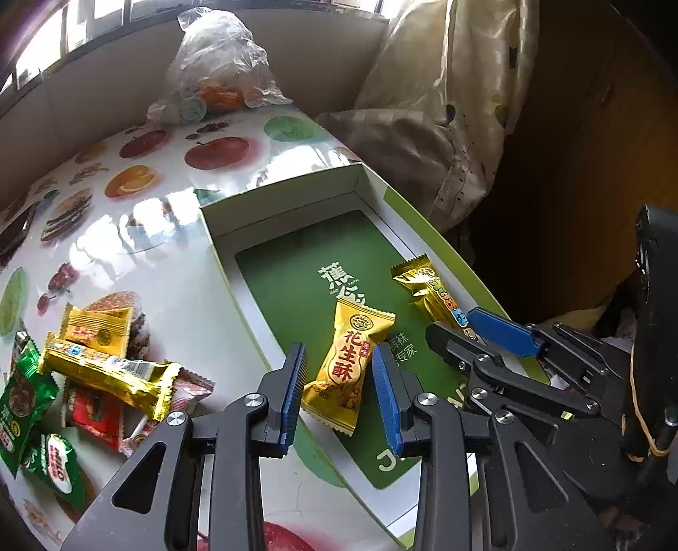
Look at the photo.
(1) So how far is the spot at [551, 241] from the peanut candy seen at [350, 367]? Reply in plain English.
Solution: From the spot at [551, 241] to the peanut candy seen at [350, 367] it is 79.7 cm.
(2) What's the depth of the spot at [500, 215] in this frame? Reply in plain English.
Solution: From where the picture was taken, the spot at [500, 215] is about 67.9 cm away.
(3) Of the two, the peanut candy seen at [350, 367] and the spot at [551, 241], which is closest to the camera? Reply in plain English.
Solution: In this photo, of the peanut candy seen at [350, 367] and the spot at [551, 241], the one closer to the camera is the peanut candy seen at [350, 367].
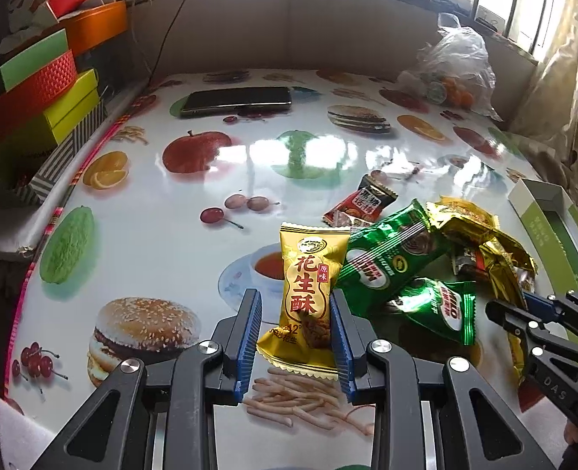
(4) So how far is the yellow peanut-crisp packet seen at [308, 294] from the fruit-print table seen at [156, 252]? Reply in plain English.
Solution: From the yellow peanut-crisp packet seen at [308, 294] to the fruit-print table seen at [156, 252] it is 14.4 cm.
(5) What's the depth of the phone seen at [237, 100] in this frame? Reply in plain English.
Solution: From where the picture was taken, the phone seen at [237, 100] is about 34.3 cm away.
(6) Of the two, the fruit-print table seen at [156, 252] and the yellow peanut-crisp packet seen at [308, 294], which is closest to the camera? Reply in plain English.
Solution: In this photo, of the fruit-print table seen at [156, 252] and the yellow peanut-crisp packet seen at [308, 294], the one closer to the camera is the yellow peanut-crisp packet.
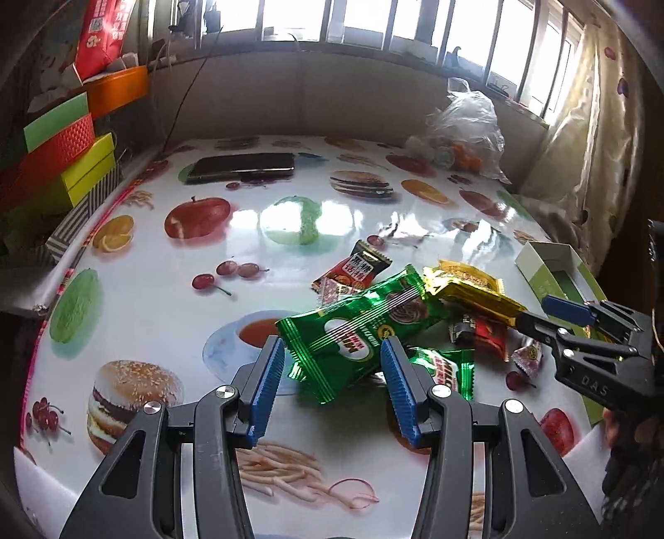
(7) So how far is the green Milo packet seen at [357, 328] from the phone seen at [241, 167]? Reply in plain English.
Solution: From the green Milo packet seen at [357, 328] to the phone seen at [241, 167] it is 30.6 cm.
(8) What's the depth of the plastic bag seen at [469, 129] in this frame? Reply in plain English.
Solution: From where the picture was taken, the plastic bag seen at [469, 129] is about 38.6 cm away.
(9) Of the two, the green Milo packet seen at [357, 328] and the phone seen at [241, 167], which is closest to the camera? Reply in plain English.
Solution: In this photo, of the green Milo packet seen at [357, 328] and the phone seen at [241, 167], the one closer to the camera is the green Milo packet.
